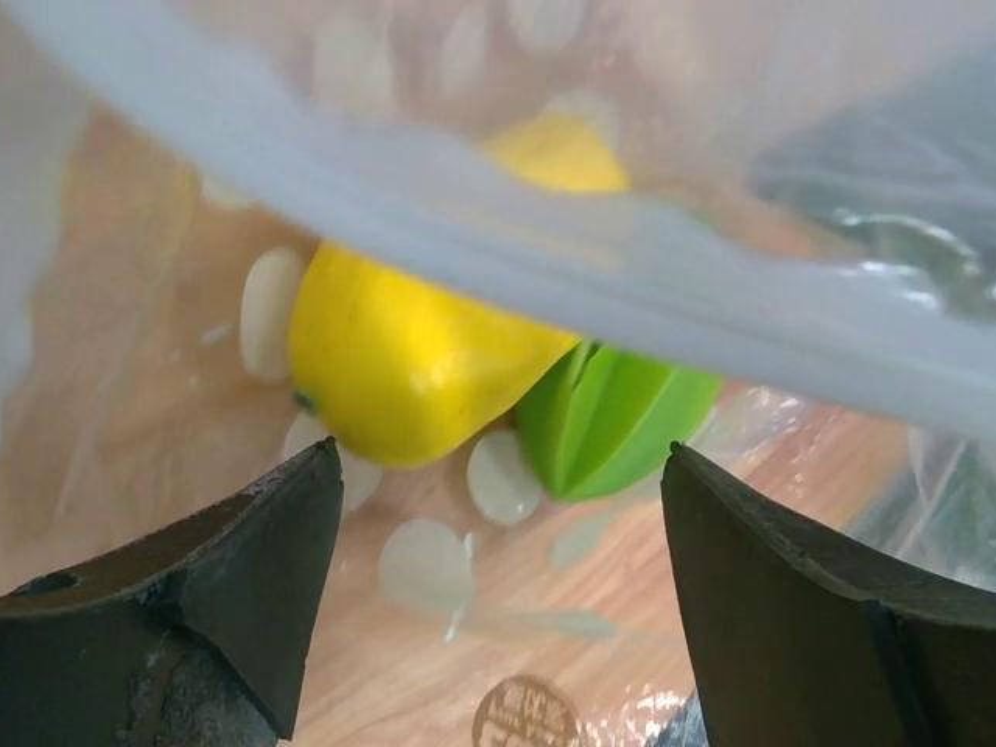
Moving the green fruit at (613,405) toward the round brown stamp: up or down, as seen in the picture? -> Down.
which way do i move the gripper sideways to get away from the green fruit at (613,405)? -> Left.
